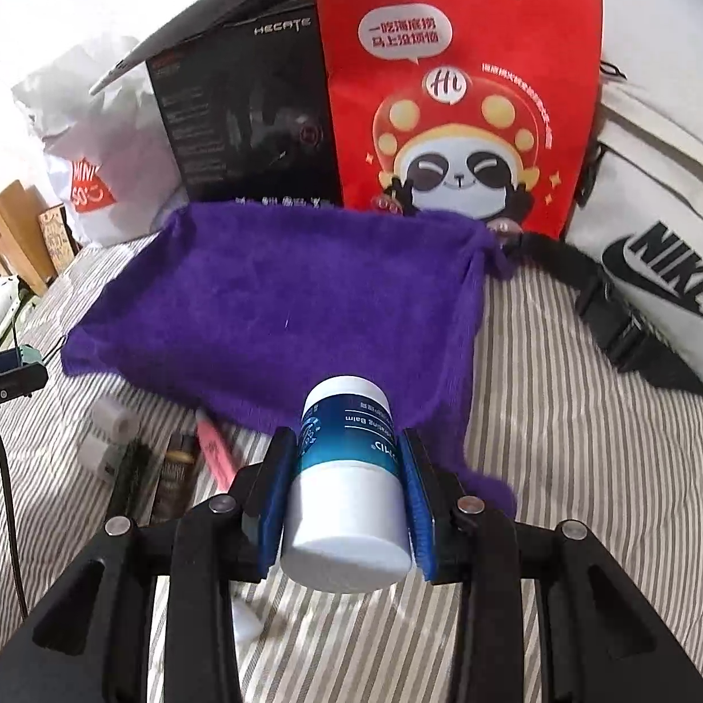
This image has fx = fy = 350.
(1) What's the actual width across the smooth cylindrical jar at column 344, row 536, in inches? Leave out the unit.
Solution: 1.2
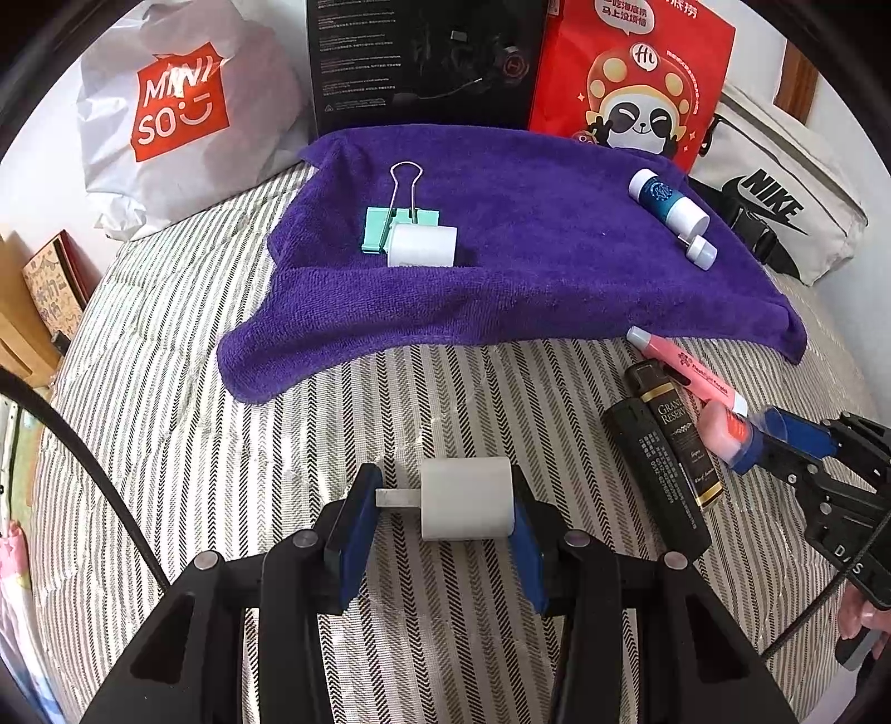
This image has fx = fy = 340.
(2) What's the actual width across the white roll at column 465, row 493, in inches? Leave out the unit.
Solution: 1.1
